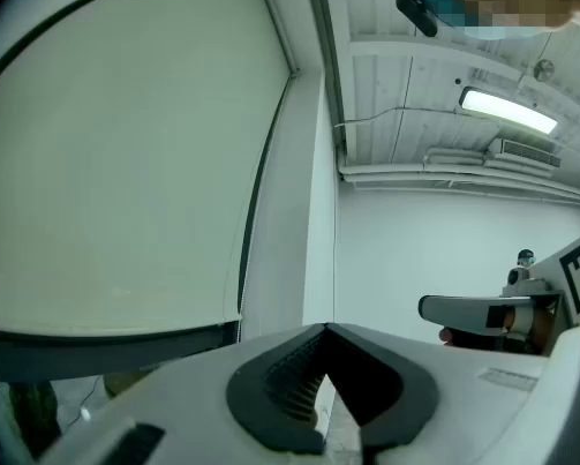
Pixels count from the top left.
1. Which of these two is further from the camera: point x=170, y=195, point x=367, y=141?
point x=367, y=141
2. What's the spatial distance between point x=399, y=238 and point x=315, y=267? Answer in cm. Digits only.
160.5
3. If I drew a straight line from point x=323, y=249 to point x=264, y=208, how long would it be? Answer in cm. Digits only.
35.0
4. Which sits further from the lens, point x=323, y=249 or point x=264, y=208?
point x=323, y=249
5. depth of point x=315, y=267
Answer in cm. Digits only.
66.2
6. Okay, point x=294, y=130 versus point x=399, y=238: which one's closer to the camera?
point x=294, y=130
